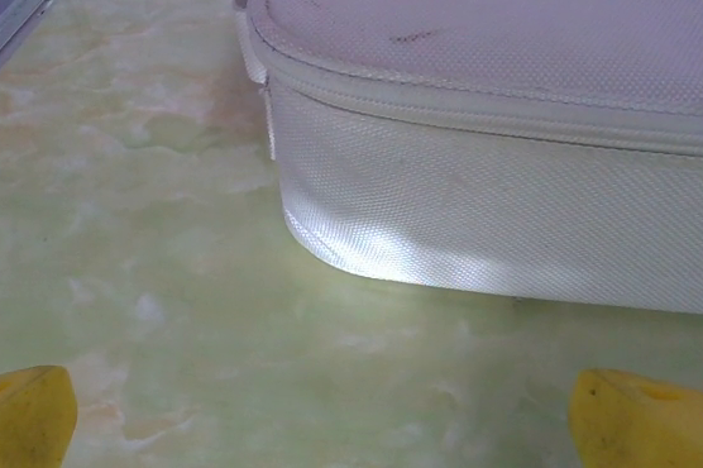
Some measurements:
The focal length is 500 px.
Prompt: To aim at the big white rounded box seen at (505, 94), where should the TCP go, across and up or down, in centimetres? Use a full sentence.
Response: Lining the jaws up with the big white rounded box seen at (505, 94) requires a translation of 4.5 centimeters right and 3.7 centimeters up.

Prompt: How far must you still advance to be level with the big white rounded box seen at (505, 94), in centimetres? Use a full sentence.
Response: In the pointing direction, the distance still to close between the jaws and the big white rounded box seen at (505, 94) is 5.4 centimeters.

